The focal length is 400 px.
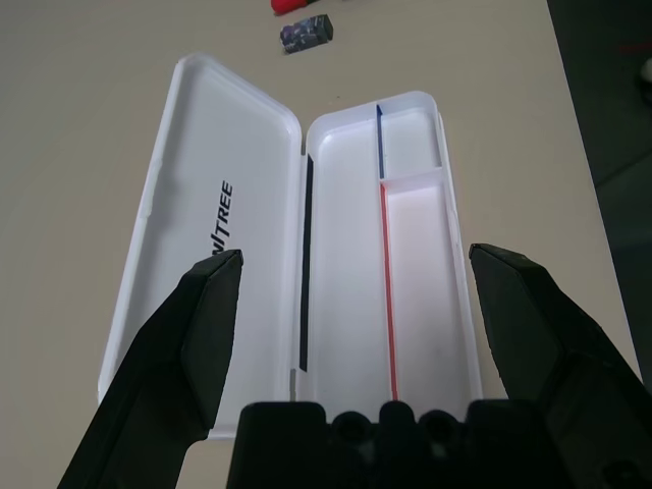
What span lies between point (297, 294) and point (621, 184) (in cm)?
34.3

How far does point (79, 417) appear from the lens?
0.823 ft

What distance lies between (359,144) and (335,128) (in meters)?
0.023

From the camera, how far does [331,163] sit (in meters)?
0.267

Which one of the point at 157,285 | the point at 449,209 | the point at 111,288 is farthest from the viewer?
the point at 111,288

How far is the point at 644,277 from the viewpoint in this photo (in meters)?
0.371

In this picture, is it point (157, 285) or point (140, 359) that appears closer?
point (140, 359)

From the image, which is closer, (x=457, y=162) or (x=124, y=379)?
(x=124, y=379)

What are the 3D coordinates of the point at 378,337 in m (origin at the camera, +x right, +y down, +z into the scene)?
(0.027, 0.047, 0.207)

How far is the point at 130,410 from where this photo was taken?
6.8cm

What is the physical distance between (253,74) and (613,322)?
1.018 feet

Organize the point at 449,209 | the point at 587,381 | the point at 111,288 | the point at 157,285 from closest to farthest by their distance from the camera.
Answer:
1. the point at 587,381
2. the point at 157,285
3. the point at 449,209
4. the point at 111,288

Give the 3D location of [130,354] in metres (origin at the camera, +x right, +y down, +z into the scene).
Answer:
(-0.038, 0.021, 0.079)

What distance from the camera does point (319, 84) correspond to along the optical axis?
1.018ft

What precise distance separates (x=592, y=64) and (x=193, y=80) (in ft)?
3.250

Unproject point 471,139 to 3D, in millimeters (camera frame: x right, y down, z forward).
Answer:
(89, -65, 244)

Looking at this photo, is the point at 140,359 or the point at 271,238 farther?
the point at 271,238

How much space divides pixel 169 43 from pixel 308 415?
44.7 centimetres

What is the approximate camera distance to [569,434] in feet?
0.251

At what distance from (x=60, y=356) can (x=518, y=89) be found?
0.352 meters

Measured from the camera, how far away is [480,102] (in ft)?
0.832

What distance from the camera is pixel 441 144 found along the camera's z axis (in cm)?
23.9

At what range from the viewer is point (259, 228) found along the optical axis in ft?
0.744
